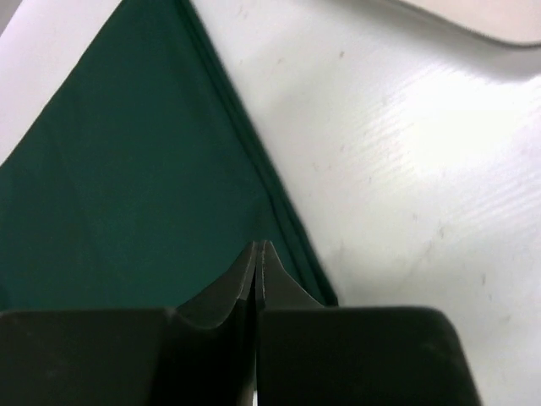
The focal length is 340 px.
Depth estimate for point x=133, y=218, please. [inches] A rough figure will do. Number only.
13
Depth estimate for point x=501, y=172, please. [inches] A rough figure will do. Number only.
7
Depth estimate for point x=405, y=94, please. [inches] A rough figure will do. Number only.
8
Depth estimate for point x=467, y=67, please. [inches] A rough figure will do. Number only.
8
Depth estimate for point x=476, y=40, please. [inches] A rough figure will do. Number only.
7
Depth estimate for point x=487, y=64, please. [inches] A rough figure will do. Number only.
7
